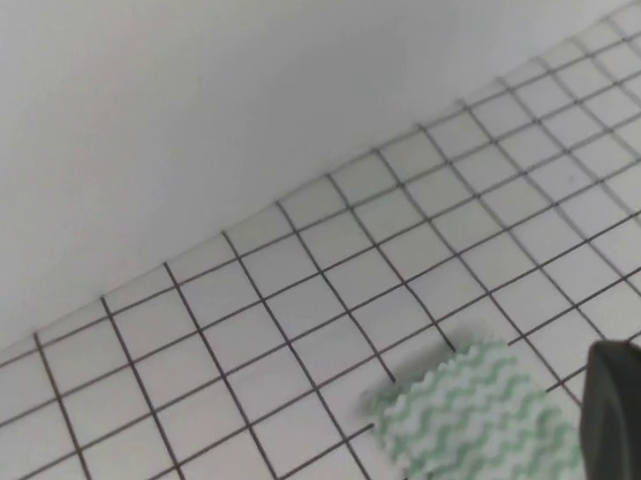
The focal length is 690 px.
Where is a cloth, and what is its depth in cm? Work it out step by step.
Pixel: (475, 421)
Endpoints: (370, 409), (560, 409)
Apparent size = 560 − 370 = 190 px
True size ≈ 12.4 cm
Distance = focal length × true size ÷ apparent size = 690 × 12.4 ÷ 190 = 45.0 cm
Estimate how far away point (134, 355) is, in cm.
47.8
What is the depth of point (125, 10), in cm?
34.1
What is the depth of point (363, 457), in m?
0.437
